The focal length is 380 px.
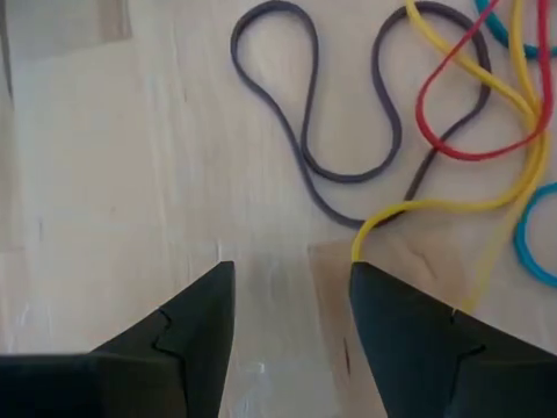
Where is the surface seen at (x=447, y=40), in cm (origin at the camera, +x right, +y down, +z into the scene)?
(5.3, -5.3, 12.1)

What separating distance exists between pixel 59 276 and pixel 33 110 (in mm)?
56

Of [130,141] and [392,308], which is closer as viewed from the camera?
[392,308]

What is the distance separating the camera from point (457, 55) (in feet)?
0.392

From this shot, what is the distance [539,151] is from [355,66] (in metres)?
0.060

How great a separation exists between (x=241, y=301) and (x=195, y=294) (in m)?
0.031

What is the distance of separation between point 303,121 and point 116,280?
75 mm

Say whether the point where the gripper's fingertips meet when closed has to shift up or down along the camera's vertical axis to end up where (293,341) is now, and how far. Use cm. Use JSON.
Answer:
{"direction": "down", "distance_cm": 1.8}

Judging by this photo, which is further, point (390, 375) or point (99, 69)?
point (99, 69)

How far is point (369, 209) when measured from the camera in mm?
113

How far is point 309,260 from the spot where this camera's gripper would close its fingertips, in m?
0.007

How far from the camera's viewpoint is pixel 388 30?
12.2cm

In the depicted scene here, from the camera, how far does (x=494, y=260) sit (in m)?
0.110

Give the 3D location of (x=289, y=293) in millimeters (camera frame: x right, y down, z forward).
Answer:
(3, 25, 110)

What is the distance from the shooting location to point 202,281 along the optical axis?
3.51 inches

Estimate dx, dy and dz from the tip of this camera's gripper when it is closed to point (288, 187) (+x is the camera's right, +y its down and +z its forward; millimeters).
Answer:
(-2, -27, 5)

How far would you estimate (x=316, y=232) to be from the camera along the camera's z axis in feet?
0.370

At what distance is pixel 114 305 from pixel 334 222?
71mm

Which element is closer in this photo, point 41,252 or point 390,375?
point 390,375

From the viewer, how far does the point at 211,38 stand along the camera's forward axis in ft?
0.403

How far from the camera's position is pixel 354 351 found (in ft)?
0.353

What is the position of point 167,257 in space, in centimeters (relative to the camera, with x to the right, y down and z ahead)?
(-3.4, 1.5, 11.2)

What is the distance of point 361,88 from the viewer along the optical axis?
119 mm

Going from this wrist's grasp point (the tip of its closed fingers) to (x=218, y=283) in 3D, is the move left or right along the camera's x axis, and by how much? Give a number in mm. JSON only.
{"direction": "left", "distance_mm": 19}

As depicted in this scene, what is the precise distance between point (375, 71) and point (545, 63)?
0.171ft
